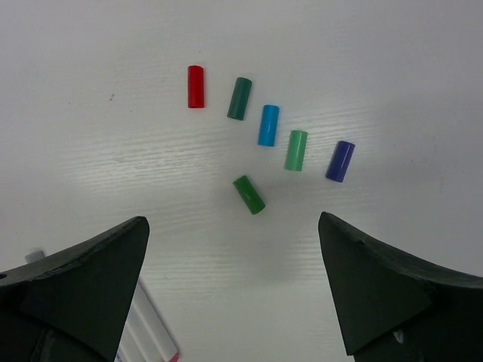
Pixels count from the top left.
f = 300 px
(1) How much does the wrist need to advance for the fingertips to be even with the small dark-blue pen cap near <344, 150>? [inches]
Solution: Around 3.1 in to go.
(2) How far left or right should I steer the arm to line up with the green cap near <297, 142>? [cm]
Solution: From here, 4.7 cm to the right.
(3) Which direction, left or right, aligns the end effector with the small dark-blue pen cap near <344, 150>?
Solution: The answer is right.
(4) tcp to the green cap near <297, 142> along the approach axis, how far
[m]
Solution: Still 0.085 m.
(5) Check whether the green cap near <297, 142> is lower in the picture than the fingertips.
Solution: No.
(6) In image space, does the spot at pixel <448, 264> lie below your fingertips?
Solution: Yes.
